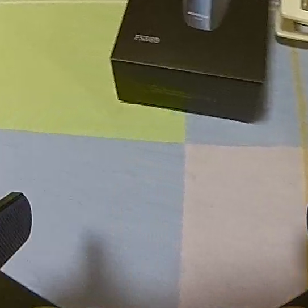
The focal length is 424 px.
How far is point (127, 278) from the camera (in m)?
0.203
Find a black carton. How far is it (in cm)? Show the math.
Position in the image: (195, 17)
Edge pixels: (127, 3), (268, 24)
Size in the image = √((268 − 127)² + (24 − 3)²) = 143 px
Physical size ≈ 7.7 cm
Depth = focal length × physical size / size in the image = 424 × 7.7 / 143 = 22.8 cm
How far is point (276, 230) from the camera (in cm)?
21.4
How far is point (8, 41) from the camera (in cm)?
26.9
